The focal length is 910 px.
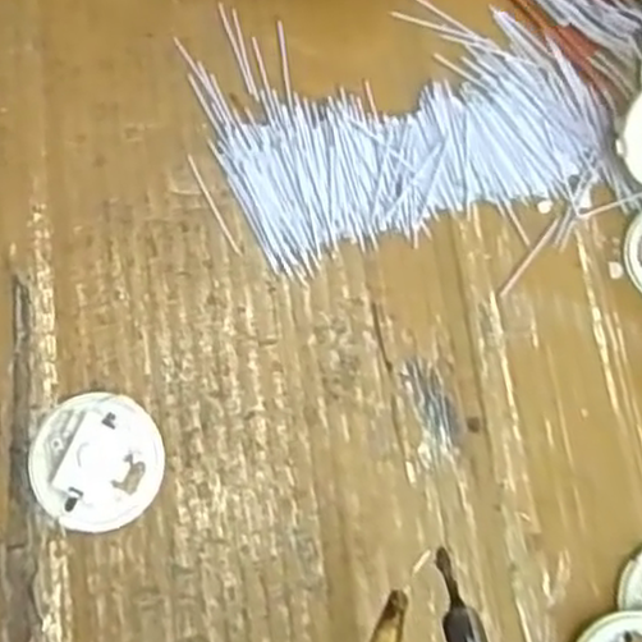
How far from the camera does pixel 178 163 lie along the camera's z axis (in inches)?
11.63

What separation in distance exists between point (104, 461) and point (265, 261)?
81mm

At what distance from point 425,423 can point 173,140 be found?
12.3 cm

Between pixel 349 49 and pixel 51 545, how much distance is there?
0.19 metres

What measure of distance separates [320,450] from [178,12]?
0.15m

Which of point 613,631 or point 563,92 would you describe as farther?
point 563,92

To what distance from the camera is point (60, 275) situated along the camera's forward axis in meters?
0.28

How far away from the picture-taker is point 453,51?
324 millimetres

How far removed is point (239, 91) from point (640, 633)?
0.21m

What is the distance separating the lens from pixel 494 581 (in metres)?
0.30

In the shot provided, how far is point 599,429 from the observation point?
0.31 meters

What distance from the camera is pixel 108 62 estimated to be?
296 mm

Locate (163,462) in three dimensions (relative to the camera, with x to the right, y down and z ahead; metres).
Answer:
(-0.048, 0.041, 0.276)

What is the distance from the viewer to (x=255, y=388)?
0.29 meters

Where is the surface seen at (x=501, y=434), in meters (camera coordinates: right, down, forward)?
(0.057, 0.035, 0.305)

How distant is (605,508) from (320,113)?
0.16 meters

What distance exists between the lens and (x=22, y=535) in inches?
10.53

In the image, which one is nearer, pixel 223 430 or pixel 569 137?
pixel 223 430

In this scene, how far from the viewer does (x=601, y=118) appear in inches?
12.97

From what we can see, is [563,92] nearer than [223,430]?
No

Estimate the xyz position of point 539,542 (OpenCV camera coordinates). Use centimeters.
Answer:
(6.6, 6.7, 30.1)
